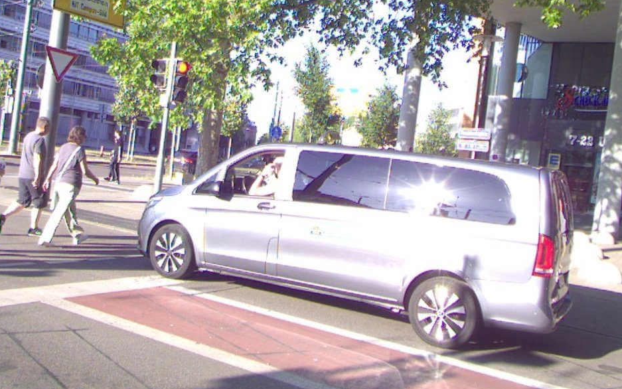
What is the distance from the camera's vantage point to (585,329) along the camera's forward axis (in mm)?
8637

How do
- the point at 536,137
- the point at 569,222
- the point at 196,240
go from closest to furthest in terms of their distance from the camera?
the point at 569,222 < the point at 196,240 < the point at 536,137

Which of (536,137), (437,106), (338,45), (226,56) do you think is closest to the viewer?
(226,56)

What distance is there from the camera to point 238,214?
302 inches

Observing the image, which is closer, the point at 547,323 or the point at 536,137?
the point at 547,323

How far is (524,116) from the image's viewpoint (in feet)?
131

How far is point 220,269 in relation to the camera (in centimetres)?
788

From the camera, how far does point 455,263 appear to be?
6.58 metres

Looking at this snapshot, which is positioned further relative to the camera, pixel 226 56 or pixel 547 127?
pixel 547 127

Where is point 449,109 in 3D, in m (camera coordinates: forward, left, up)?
(54.39, -11.19, 6.67)

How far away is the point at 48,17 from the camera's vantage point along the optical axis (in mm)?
69724

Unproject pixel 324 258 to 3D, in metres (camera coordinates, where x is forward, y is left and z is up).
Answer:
(7.18, -0.13, -0.67)

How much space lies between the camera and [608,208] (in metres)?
23.9

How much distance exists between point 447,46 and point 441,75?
3166 millimetres

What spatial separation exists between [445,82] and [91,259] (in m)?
14.2

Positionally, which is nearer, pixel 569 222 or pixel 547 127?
pixel 569 222

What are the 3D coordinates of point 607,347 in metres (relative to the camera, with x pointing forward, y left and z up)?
(7.81, -3.32, -1.65)

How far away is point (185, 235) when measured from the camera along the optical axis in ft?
26.4

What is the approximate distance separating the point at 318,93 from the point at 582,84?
636 inches

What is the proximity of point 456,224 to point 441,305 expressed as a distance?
2.57ft

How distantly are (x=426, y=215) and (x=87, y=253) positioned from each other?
16.3ft

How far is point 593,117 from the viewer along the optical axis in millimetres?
38265

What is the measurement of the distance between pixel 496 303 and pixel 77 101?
75.7m
